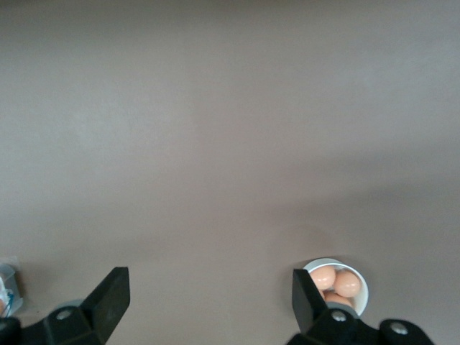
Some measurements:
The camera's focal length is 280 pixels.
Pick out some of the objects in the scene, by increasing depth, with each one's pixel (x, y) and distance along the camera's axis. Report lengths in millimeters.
brown egg: [323, 277]; 447 mm
brown egg: [346, 284]; 451 mm
white bowl: [359, 302]; 459 mm
brown egg: [330, 296]; 468 mm

